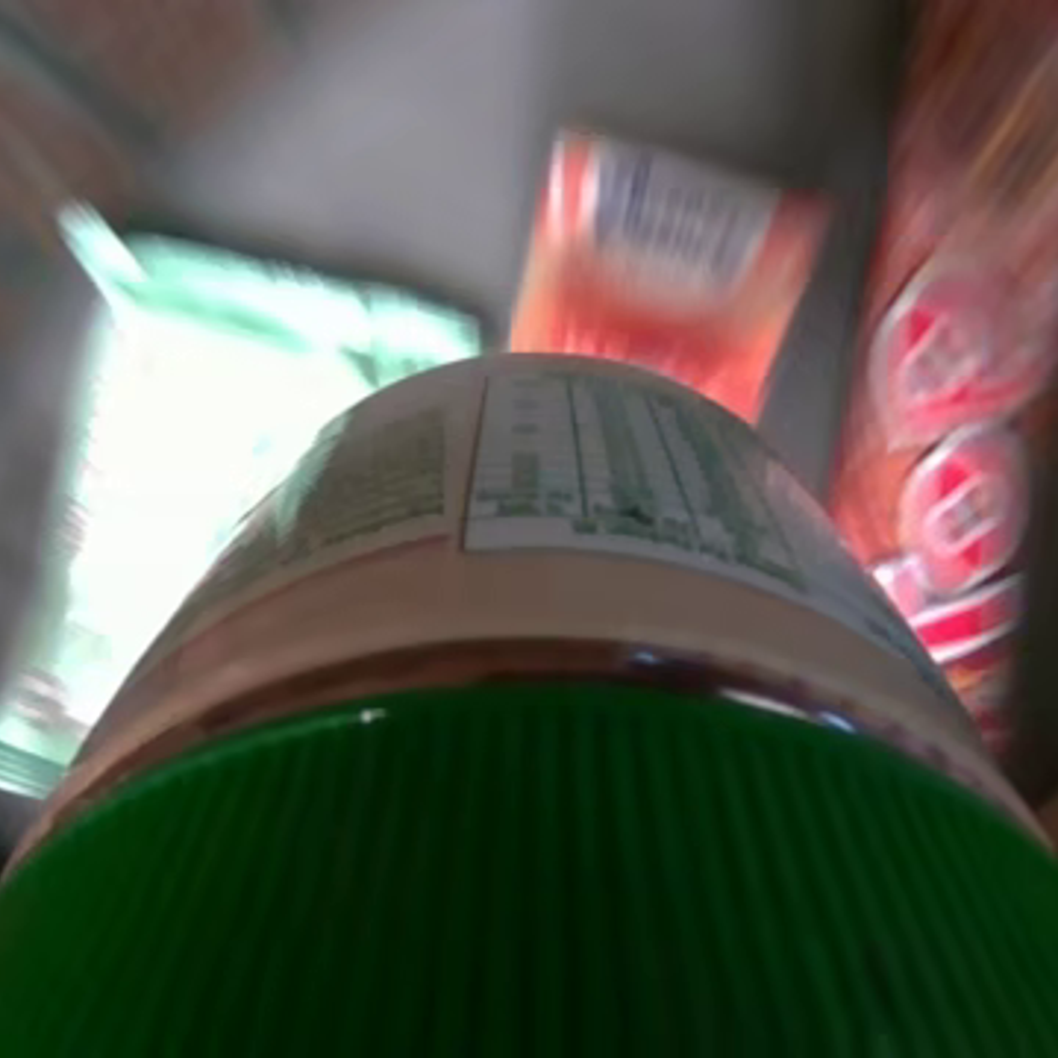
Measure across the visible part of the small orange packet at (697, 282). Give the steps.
Actual size ~ 5.2 cm
Edges: (532, 235), (792, 310)
Size in the image = sqrt((792 - 532)**2 + (310 - 235)**2) = 271 px
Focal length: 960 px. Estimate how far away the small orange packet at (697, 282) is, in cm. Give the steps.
Depth = focal length * actual size / size in the image = 960 * 5.2 / 271 = 18.4 cm
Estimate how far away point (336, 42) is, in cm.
20.1
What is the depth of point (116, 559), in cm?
19.2
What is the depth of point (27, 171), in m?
0.166
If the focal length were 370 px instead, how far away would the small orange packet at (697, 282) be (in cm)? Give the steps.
Depth = focal length * actual size / size in the image = 370 * 5.2 / 271 = 7.1 cm
